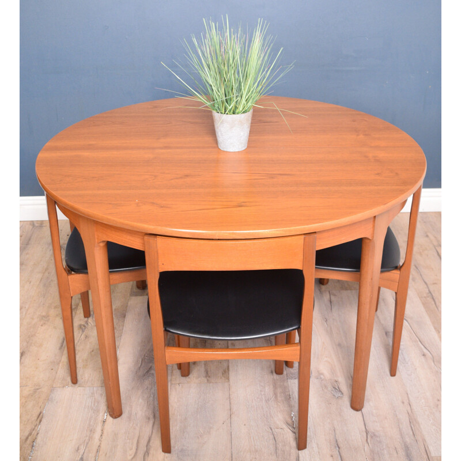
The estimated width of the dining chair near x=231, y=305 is 0.5 m.
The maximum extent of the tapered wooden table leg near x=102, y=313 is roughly 0.6 m.
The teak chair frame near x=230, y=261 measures 0.5 m across.
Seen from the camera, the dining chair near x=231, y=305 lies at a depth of 2.5 m.
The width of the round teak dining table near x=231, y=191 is 1.2 m.
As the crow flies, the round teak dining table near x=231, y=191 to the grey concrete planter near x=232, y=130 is 0.3 m.
